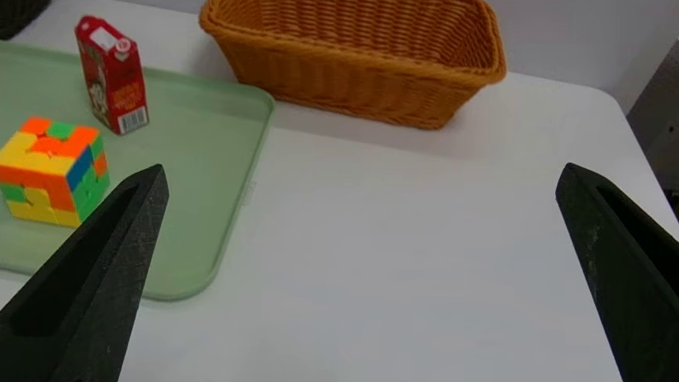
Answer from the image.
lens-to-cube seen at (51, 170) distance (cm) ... 34.1
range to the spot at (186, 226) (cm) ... 39.6
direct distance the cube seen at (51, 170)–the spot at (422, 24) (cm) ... 44.0
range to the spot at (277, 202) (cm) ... 43.4
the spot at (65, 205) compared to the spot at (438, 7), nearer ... spot at (65, 205)
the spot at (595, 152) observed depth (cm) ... 56.1
